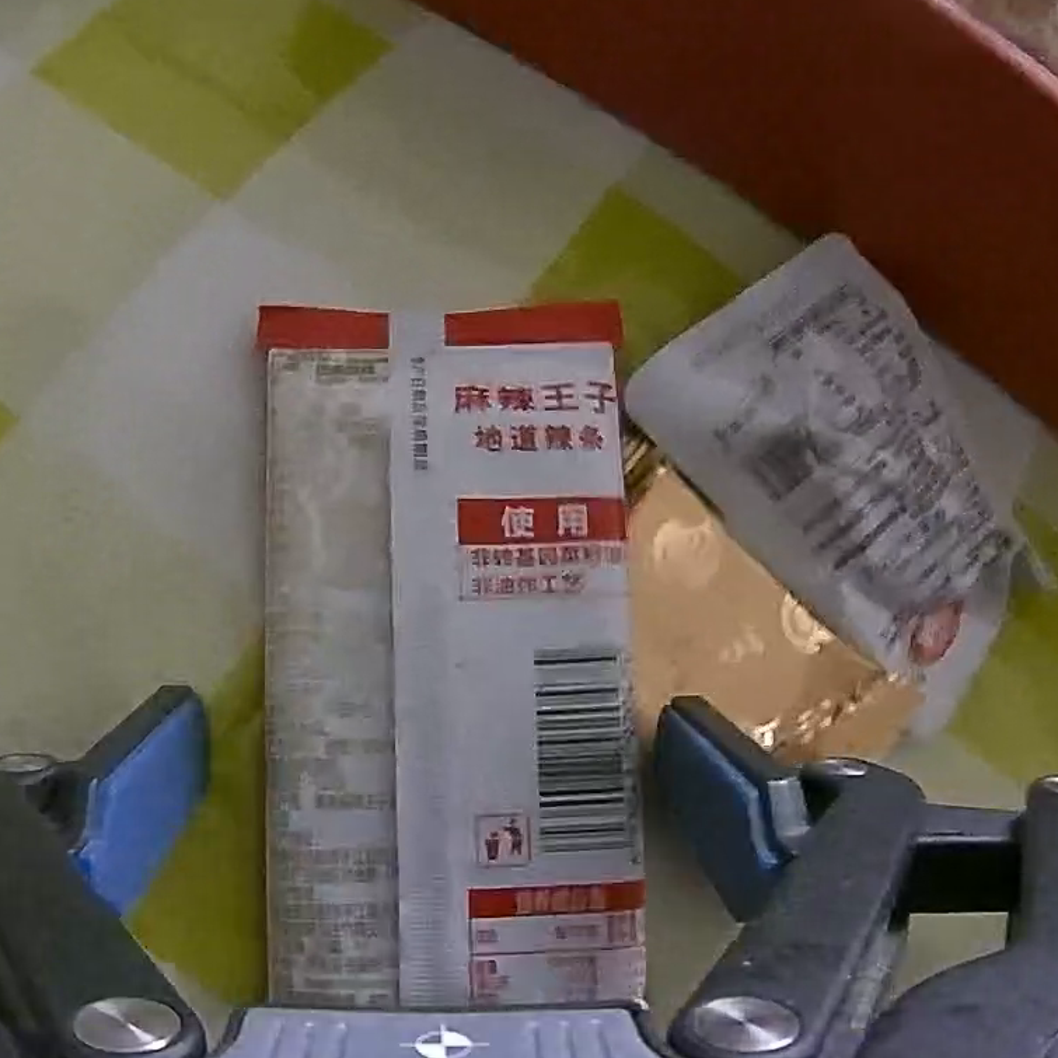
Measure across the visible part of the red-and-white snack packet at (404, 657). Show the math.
Physical size ~ 5.3 cm
Endpoints: (265, 660), (630, 653)
Size in pixels = sqrt((630 - 265)**2 + (660 - 653)**2) = 365 px
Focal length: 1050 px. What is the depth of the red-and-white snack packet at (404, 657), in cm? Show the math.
Distance from the camera = focal length * physical size / size in pixels = 1050 * 5.3 / 365 = 15.2 cm
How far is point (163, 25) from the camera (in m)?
0.204
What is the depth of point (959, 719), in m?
0.184
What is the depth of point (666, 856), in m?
0.163
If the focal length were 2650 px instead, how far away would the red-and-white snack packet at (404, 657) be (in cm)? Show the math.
Distance from the camera = focal length * physical size / size in pixels = 2650 * 5.3 / 365 = 38.5 cm
